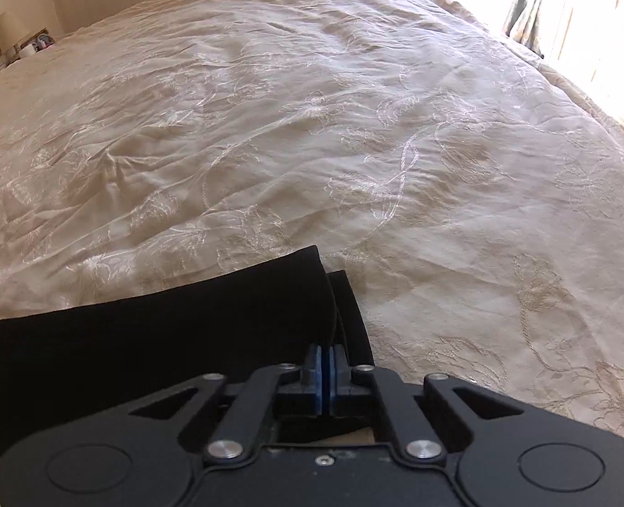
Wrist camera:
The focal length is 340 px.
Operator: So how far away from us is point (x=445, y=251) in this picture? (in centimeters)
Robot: About 22 centimeters.
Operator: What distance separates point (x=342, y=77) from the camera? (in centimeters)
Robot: Roughly 38 centimeters.
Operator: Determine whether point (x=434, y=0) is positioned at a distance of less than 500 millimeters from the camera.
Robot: nope
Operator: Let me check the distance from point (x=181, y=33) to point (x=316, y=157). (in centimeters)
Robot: ~62 centimeters
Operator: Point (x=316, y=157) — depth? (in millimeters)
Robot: Estimated at 285 millimeters.
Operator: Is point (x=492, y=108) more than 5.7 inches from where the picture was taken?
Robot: yep
